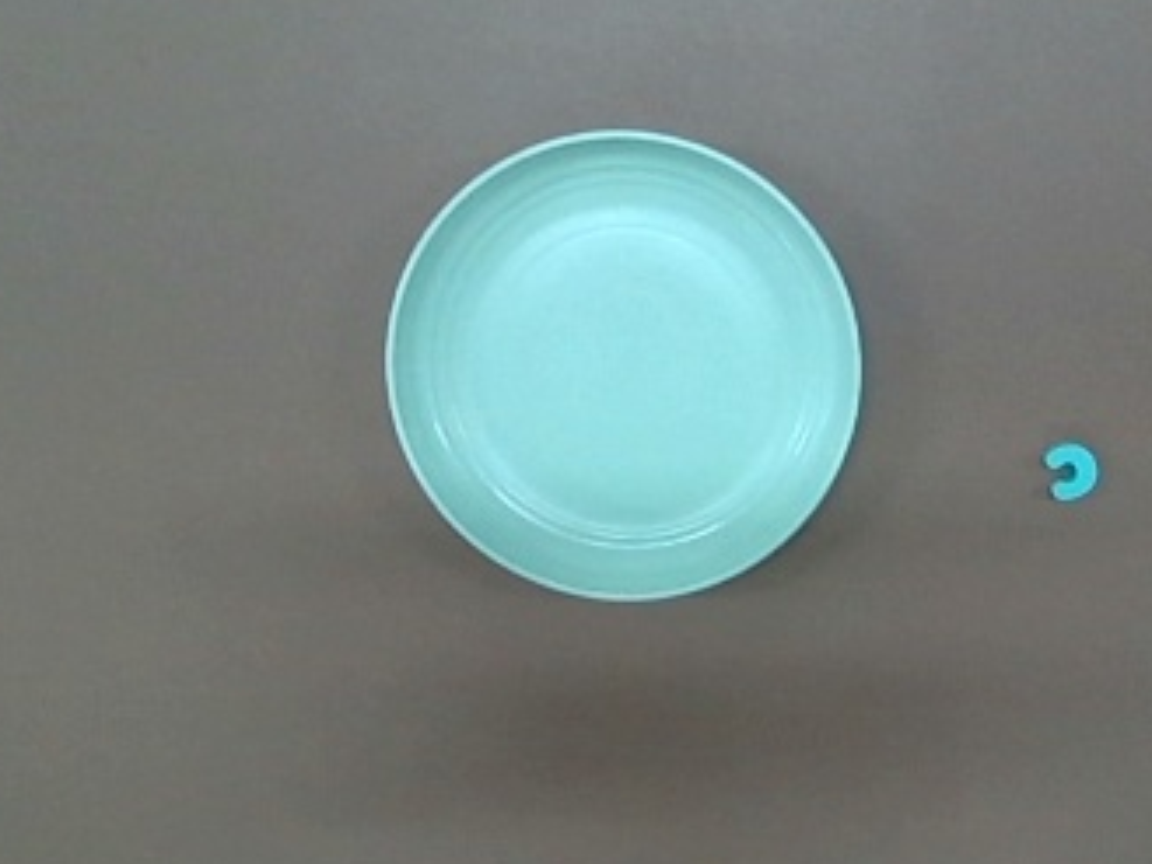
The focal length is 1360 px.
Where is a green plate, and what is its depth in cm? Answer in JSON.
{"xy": [628, 362], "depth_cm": 58.5}
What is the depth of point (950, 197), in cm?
57.7
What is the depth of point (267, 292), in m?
0.58
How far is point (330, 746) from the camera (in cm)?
62.9
